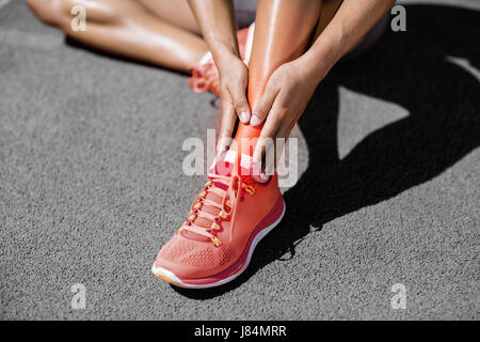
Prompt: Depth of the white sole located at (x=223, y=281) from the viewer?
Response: Around 92.5 centimetres.

